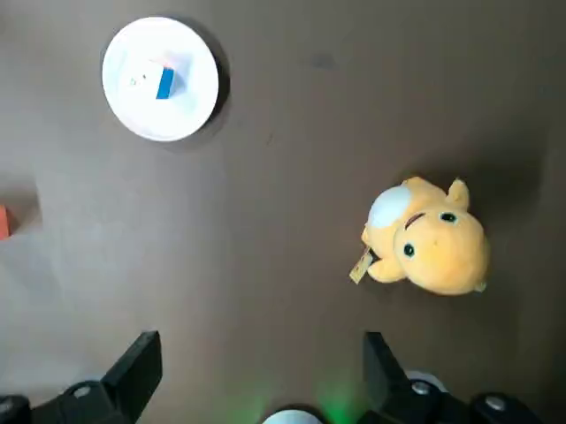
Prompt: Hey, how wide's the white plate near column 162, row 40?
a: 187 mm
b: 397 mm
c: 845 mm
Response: a

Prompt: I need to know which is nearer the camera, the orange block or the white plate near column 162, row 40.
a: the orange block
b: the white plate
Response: b

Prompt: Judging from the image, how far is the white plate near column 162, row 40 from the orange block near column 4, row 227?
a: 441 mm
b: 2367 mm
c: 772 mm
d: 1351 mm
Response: a

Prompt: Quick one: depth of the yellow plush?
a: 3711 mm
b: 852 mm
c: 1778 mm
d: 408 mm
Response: d

